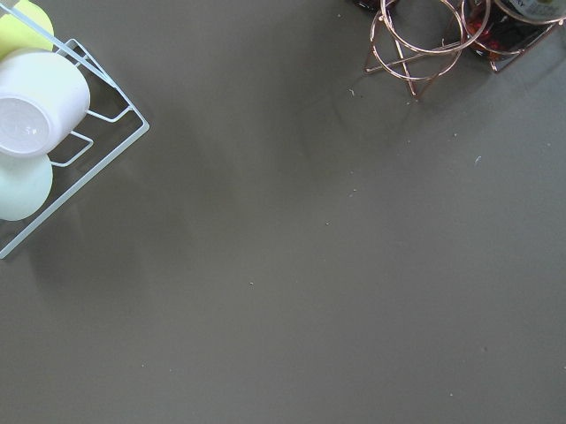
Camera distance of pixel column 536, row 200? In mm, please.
roughly 429mm
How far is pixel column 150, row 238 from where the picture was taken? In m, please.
roughly 0.45m
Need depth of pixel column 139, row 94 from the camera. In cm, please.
roughly 46cm
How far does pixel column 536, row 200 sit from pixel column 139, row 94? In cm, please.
roughly 44cm
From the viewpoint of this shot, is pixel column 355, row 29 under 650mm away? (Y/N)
Y
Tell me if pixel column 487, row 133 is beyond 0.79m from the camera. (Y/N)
N
